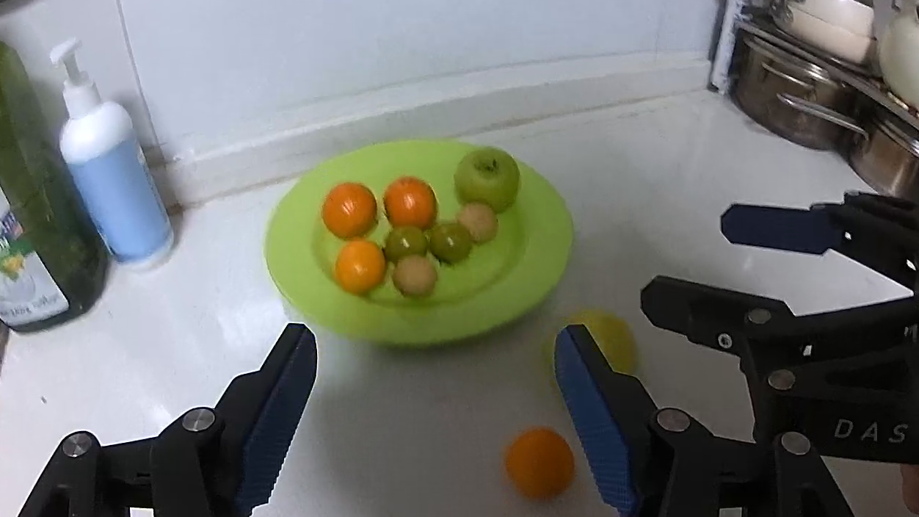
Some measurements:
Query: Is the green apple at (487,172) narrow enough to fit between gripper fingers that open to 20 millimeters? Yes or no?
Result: No.
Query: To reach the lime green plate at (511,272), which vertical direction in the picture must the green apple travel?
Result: down
